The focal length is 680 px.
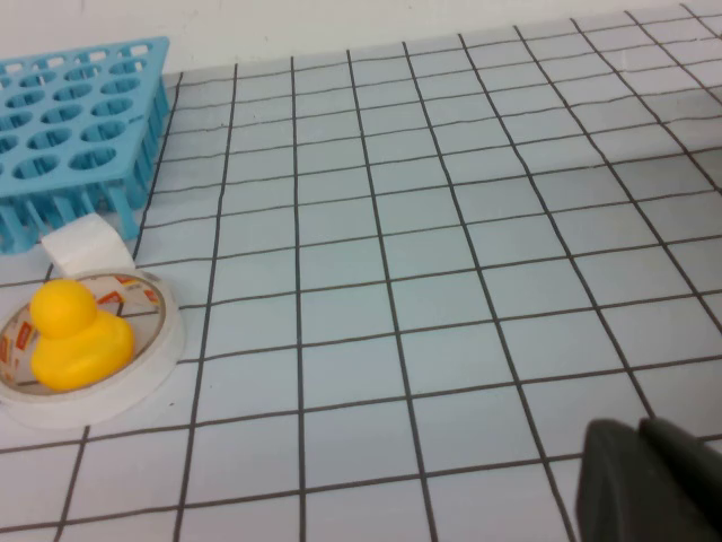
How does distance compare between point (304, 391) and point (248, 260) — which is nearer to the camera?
point (304, 391)

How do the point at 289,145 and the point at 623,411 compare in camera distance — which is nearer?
the point at 623,411

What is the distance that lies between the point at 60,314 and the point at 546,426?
0.217 meters

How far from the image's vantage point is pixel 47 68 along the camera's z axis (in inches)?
19.15

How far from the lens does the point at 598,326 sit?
323 mm

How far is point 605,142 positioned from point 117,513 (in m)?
0.352

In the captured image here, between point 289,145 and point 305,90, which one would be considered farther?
point 305,90

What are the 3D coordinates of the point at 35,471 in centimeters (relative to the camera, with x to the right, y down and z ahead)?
(-13.4, 8.1, 29.1)

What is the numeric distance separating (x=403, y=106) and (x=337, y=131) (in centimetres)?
5.5

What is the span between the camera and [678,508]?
84mm

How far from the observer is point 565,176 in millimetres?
414

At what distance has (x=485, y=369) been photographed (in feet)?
1.017

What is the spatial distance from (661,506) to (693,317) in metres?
0.267

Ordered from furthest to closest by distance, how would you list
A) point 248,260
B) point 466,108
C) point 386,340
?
point 466,108
point 248,260
point 386,340

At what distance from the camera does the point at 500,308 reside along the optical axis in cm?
33.7

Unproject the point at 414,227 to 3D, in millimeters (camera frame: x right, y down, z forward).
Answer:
(36, -30, 392)

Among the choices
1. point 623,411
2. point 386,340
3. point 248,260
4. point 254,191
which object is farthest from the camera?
point 254,191

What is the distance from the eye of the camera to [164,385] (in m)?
0.321

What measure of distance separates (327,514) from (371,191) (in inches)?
8.50

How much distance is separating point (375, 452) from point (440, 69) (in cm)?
34.9

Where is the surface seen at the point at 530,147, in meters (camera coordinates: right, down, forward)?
(0.115, -0.086, 0.441)

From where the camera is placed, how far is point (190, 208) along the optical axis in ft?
1.396

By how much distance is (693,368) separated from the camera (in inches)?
11.81
